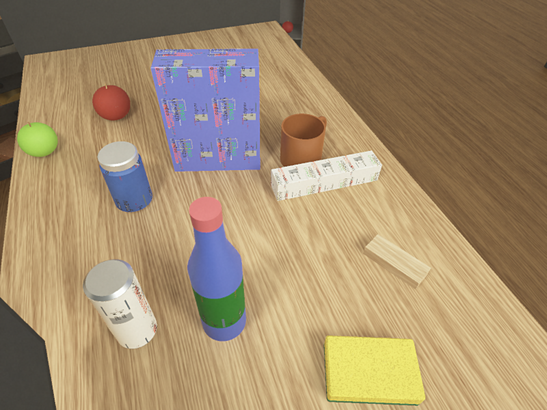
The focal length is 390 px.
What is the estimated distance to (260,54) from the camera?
103.8 cm

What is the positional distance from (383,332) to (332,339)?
0.268ft

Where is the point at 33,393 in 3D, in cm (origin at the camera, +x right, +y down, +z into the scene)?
(-20.7, 16.4, 33.6)

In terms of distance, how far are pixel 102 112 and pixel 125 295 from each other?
0.506 m

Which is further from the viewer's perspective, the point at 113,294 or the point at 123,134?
the point at 123,134

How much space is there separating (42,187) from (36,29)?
53.3 centimetres

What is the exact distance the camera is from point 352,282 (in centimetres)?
57.5

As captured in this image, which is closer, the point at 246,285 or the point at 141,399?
the point at 141,399

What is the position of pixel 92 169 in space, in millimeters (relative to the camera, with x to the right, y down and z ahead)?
(-339, -67, 728)

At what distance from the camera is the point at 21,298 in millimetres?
549

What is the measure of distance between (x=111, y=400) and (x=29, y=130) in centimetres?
51.0

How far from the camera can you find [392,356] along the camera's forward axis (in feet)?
1.565

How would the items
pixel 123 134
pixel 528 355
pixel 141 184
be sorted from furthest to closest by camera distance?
pixel 123 134 → pixel 141 184 → pixel 528 355

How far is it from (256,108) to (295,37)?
1.985 meters

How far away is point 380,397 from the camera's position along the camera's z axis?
17.57 inches

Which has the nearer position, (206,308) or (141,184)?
(206,308)

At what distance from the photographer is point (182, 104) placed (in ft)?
2.035

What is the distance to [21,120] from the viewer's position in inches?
32.44

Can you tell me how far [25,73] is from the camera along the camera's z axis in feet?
3.121

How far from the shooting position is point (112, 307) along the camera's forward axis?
1.371 ft

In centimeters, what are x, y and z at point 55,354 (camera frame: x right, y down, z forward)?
(-27.9, 19.2, 49.6)

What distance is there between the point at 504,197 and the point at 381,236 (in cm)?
165.0

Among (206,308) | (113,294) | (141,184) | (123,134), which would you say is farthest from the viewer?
(123,134)
